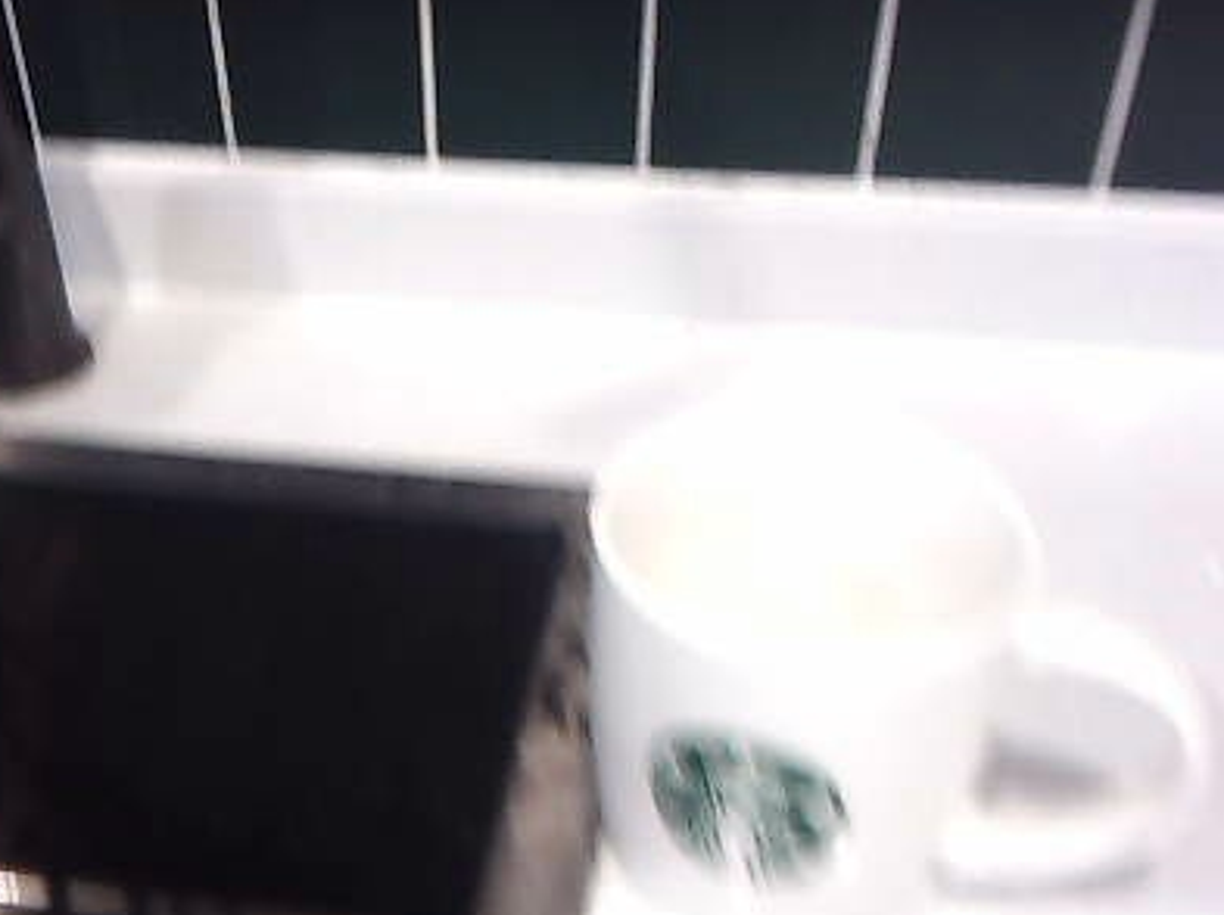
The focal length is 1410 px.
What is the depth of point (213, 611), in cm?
47.0
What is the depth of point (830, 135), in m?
0.488
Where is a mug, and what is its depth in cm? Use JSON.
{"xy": [820, 602], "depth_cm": 31.6}
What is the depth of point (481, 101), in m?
0.506
